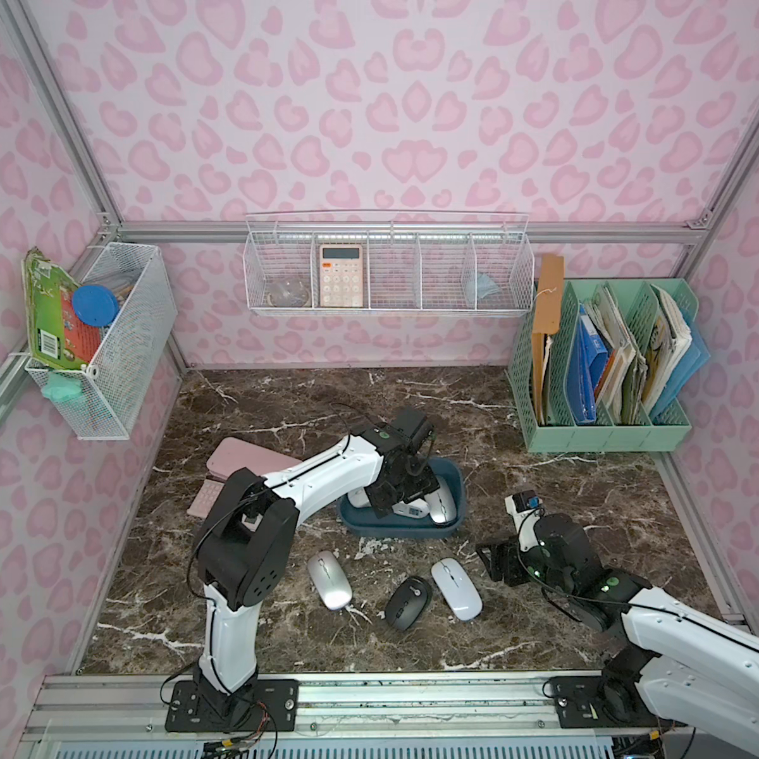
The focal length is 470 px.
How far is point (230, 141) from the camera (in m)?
0.86
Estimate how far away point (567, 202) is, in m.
0.95
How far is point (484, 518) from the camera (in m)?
0.95
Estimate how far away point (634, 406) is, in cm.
99.0
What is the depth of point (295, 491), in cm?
53.5
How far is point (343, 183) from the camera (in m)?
0.92
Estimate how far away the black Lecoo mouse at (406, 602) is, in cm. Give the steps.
Opposite edges: (393, 627), (420, 577)
Actual size ≈ 9.4 cm
Apparent size = √((420 − 393)² + (627 − 577)²) = 57 px
Distance from the camera = focal length × actual size / apparent size = 470 × 9.4 / 57 = 77.5 cm
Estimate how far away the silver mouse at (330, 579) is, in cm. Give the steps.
Opposite edges: (315, 550), (344, 608)
Actual size ≈ 11.6 cm
Apparent size = √((344 − 315)² + (608 − 550)²) = 65 px
Distance from the camera = focal length × actual size / apparent size = 470 × 11.6 / 65 = 83.9 cm
